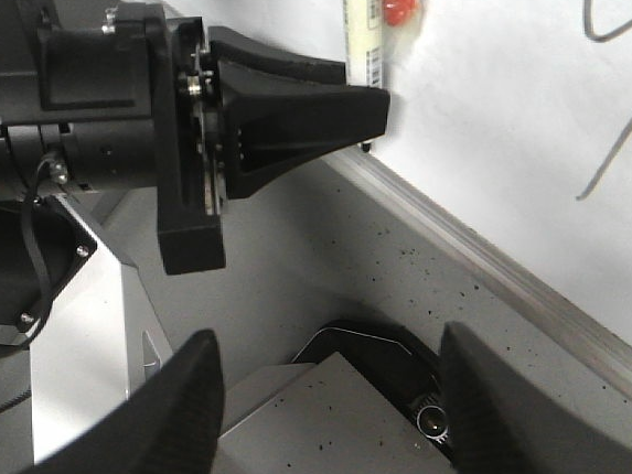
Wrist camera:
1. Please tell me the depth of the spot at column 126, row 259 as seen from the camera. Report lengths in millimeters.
Around 454 mm.
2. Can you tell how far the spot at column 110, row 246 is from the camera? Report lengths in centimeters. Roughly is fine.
Around 45 cm.
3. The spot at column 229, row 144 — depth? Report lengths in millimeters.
Around 206 mm.
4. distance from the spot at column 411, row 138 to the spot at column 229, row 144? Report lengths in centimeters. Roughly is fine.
Around 9 cm.
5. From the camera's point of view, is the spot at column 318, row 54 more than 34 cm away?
No.
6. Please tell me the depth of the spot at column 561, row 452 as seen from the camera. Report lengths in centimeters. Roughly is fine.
Around 7 cm.
